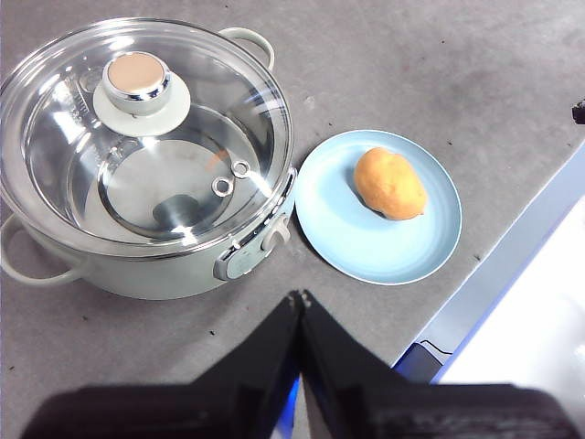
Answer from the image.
Between the lid at pixel column 147, row 136 and the plate, the one closer to the camera is the lid.
The width of the orange-brown oval potato is 67 mm.
